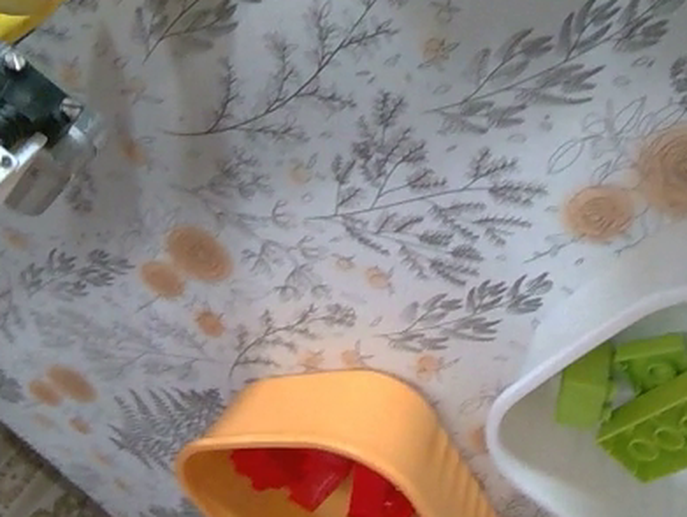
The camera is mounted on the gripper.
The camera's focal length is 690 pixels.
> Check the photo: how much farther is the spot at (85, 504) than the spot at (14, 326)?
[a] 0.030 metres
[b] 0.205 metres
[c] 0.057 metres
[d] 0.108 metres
b
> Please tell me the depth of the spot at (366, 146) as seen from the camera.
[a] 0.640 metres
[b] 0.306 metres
b
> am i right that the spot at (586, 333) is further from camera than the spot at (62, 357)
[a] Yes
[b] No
b
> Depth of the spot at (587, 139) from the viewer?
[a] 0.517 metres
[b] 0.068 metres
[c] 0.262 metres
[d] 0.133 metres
c
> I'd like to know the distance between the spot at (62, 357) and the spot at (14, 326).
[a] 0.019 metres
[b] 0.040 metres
b
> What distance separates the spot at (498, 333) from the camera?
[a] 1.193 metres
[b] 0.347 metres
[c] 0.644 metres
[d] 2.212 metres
b
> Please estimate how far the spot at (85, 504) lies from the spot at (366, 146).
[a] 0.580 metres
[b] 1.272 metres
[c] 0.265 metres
a
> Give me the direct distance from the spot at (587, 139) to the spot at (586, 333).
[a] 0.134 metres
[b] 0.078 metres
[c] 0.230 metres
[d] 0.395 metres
b
